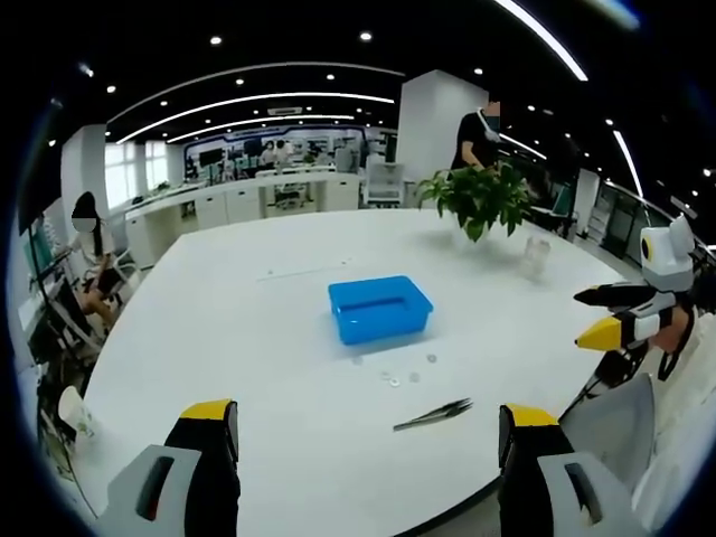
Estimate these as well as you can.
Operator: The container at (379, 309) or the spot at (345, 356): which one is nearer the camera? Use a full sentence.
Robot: Between the container at (379, 309) and the spot at (345, 356), the one closer to the camera is the spot at (345, 356).
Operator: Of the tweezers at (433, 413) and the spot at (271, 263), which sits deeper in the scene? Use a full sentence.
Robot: Between the tweezers at (433, 413) and the spot at (271, 263), the greater distance from the camera belongs to the spot at (271, 263).
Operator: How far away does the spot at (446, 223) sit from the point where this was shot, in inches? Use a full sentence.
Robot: The spot at (446, 223) has a depth from the camera of 42.1 in.
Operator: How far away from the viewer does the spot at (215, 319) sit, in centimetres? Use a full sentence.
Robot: Measured from the camera, the spot at (215, 319) is 41.5 cm away.
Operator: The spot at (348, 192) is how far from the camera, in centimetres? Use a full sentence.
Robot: From the viewpoint of this photo, the spot at (348, 192) is 255.4 cm away.
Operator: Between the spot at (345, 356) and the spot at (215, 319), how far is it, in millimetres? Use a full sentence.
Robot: The actual distance between the spot at (215, 319) and the spot at (345, 356) is close to 290 mm.
